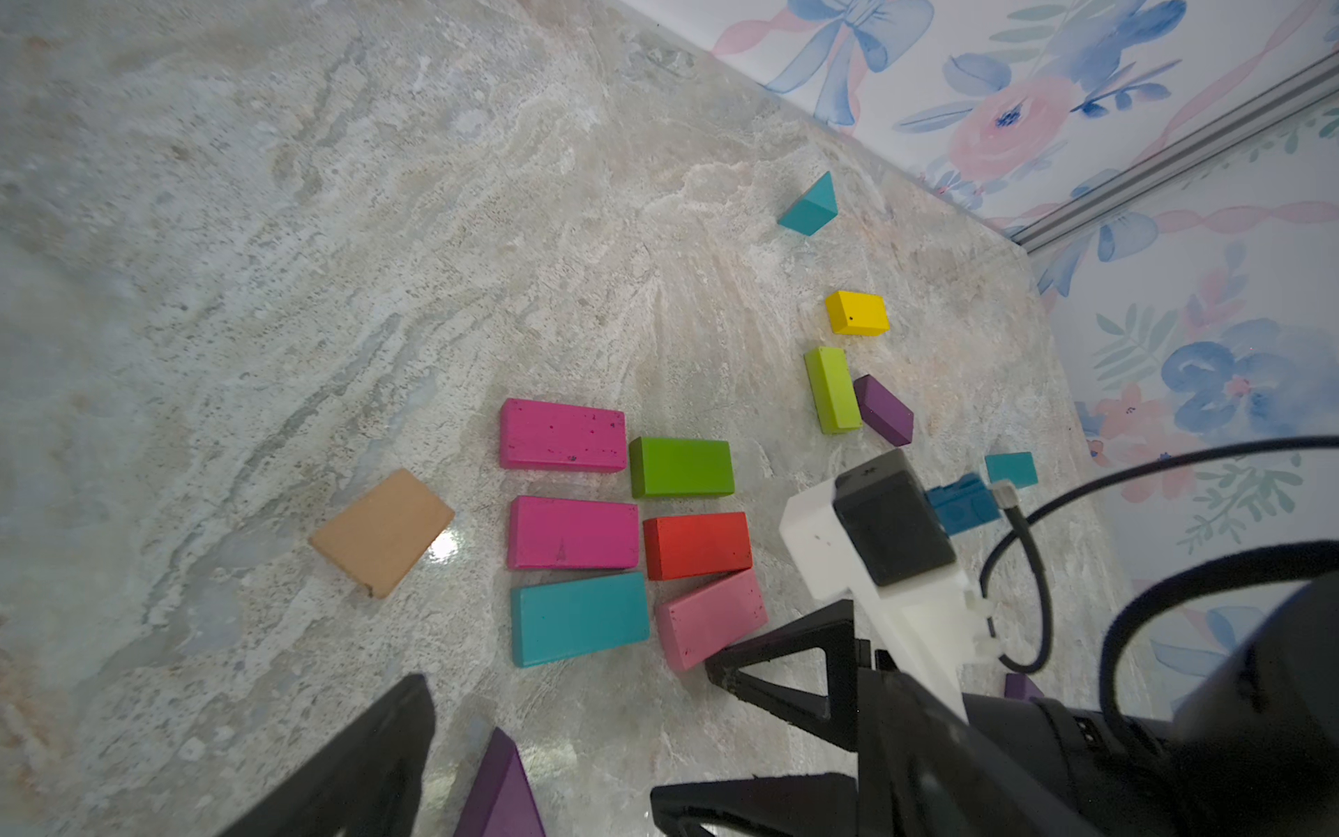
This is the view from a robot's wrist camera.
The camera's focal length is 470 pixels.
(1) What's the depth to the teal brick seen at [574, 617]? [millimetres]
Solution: About 206mm.
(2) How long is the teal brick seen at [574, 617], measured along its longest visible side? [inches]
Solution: around 2.5in
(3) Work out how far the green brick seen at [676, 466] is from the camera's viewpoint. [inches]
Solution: Around 10.0in.
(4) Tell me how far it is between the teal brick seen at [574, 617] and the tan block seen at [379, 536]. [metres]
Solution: ~0.085m
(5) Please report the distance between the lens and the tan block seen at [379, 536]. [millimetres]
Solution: 164mm or so.
